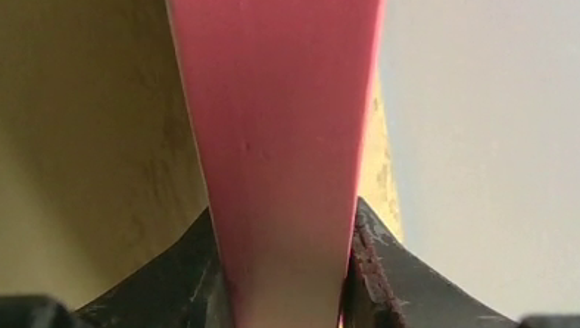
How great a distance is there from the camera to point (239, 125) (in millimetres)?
80

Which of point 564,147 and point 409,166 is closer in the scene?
point 564,147

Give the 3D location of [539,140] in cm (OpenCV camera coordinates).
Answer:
(24.2, -2.3, 61.5)

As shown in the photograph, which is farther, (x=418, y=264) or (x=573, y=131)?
(x=573, y=131)

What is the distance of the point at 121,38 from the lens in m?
0.279

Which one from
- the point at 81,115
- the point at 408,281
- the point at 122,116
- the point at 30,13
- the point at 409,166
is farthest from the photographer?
the point at 409,166

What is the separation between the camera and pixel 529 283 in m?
0.661

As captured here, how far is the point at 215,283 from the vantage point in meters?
0.096

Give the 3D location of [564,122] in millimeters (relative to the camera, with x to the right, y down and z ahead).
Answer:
(261, -39, 601)

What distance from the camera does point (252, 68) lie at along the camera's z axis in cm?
7.2

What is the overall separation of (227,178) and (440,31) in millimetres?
569

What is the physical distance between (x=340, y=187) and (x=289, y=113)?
16mm

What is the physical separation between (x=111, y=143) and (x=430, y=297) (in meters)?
0.208

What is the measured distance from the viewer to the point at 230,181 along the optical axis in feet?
0.293

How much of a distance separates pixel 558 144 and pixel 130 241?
0.466m

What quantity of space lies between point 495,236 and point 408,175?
107mm

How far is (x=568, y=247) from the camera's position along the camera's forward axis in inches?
25.01

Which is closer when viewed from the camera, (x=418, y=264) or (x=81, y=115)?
(x=418, y=264)

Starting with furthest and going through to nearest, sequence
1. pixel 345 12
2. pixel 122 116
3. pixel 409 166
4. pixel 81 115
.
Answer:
pixel 409 166 > pixel 122 116 > pixel 81 115 > pixel 345 12

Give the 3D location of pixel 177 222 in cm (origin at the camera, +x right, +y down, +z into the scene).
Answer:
(-5.4, 2.7, 31.1)

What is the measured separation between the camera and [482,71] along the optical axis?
61.6 cm

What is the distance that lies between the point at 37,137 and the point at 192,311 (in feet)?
0.574

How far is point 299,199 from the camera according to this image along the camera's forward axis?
0.092 metres
